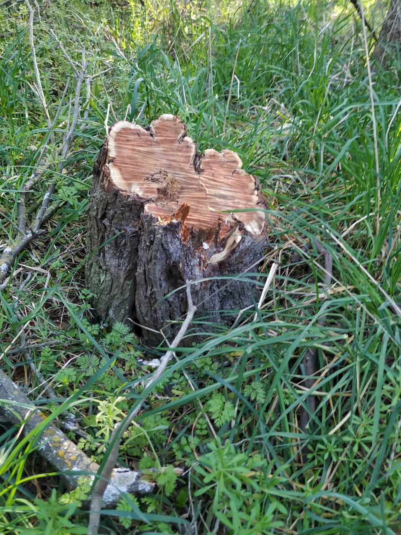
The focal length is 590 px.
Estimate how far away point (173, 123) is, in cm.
115.1
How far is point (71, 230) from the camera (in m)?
1.346
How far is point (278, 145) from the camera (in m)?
1.411
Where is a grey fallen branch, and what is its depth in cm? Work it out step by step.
Location: (311, 350)
Edges: (303, 462), (320, 244)
Size in pixels = sqrt((320 - 303)^2 + (462 - 244)^2) = 219 px
Physical size ≈ 38.0 cm
Depth = focal length * physical size / size in pixels = 590 * 38.0 / 219 = 102.4 cm
